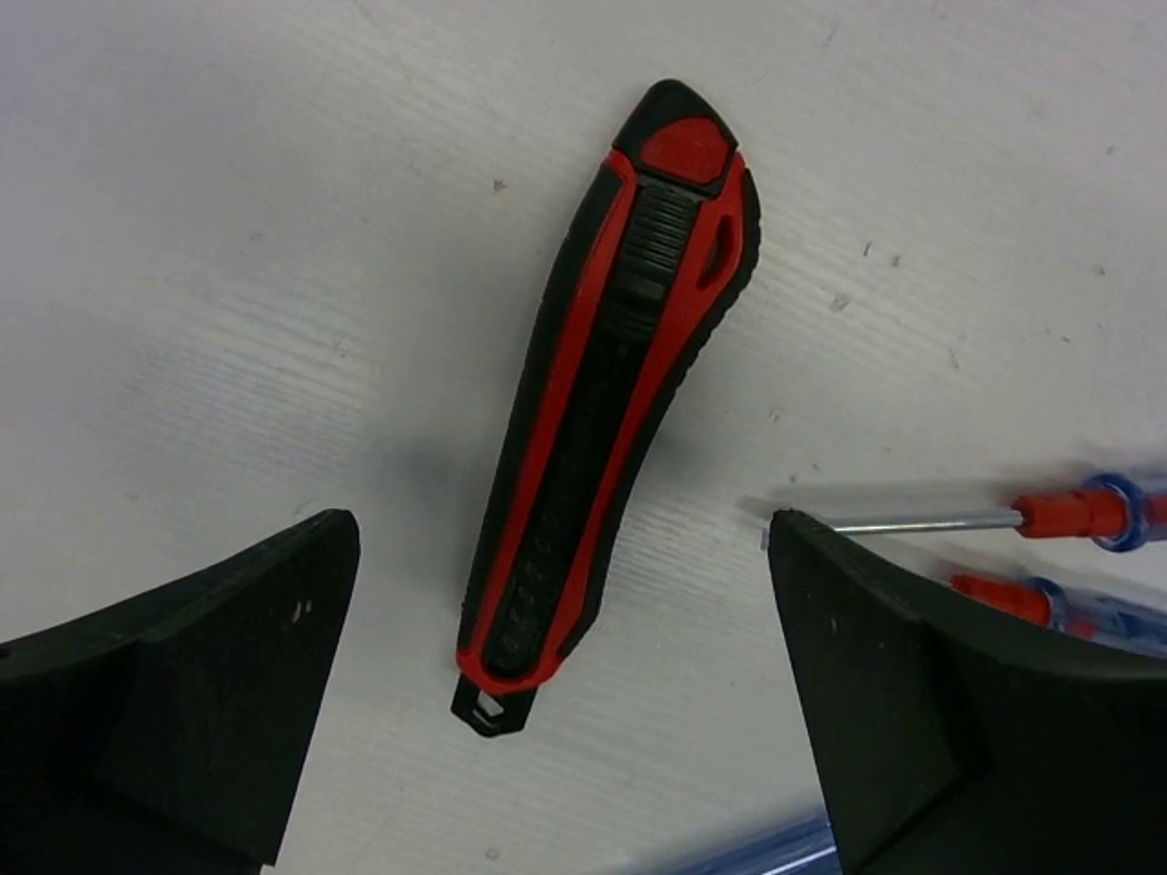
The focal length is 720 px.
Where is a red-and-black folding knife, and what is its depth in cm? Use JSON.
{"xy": [659, 256], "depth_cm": 14.7}
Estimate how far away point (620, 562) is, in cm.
18.7
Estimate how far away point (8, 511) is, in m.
0.174
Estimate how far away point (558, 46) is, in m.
0.152
